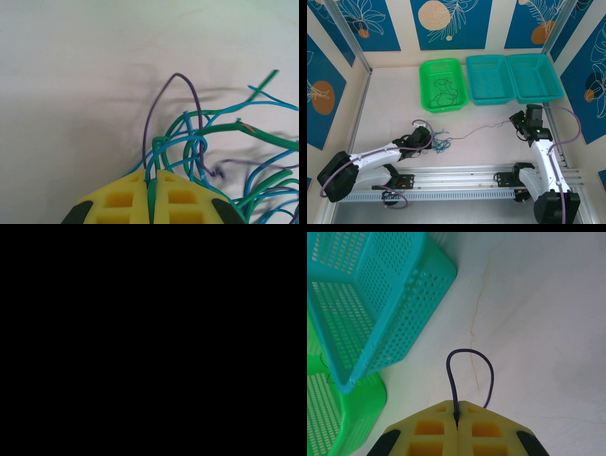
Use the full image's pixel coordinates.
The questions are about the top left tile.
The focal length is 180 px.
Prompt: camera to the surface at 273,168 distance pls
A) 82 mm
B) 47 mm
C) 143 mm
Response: C)

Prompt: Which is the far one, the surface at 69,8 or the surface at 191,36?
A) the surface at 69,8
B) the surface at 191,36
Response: B)

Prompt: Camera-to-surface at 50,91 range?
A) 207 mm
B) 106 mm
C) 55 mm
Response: B)

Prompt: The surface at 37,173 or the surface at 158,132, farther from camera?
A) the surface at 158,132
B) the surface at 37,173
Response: A)

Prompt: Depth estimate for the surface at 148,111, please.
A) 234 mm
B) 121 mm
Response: B)

